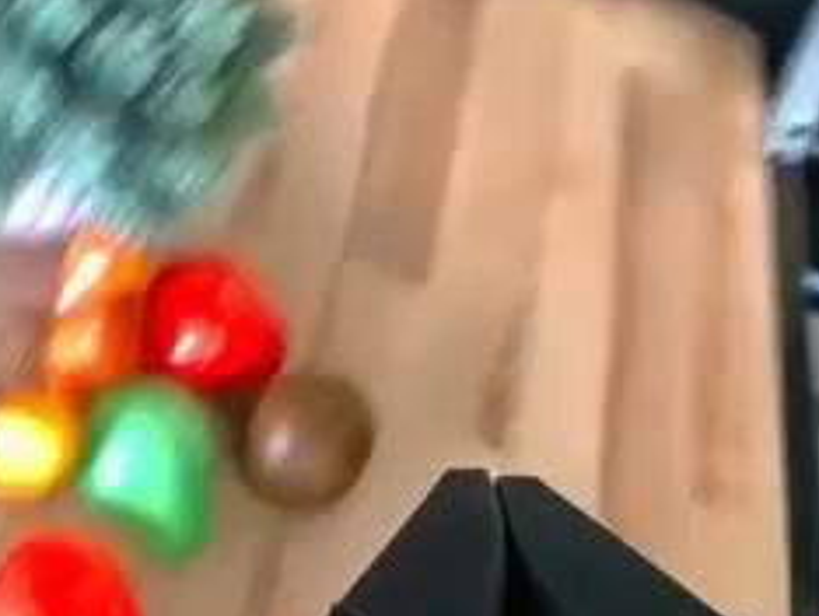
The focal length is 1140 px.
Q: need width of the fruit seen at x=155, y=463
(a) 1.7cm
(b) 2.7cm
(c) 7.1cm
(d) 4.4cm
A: (d)
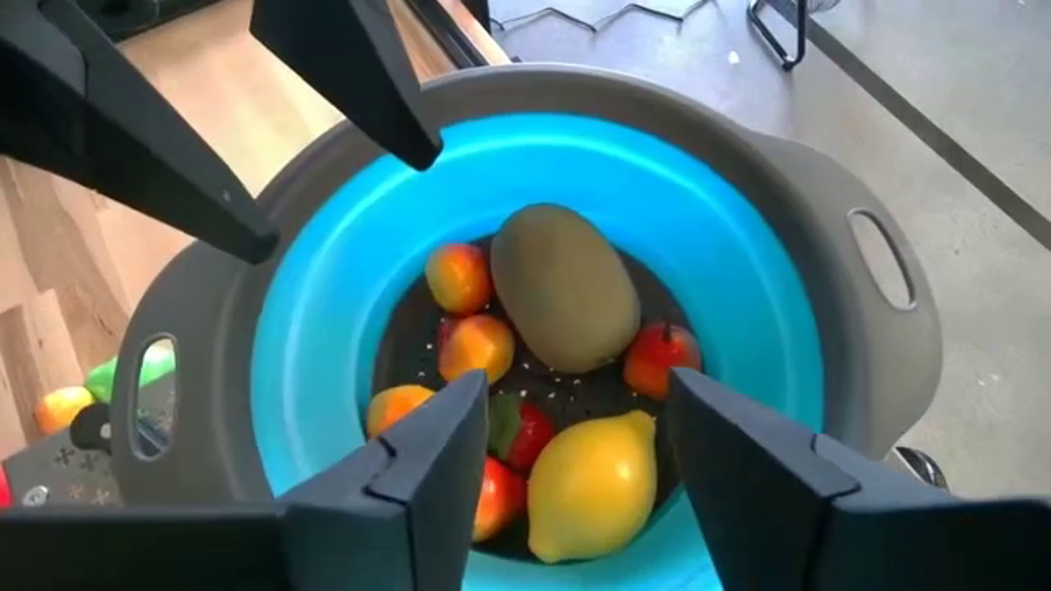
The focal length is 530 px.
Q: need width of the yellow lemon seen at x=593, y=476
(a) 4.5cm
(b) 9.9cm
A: (a)
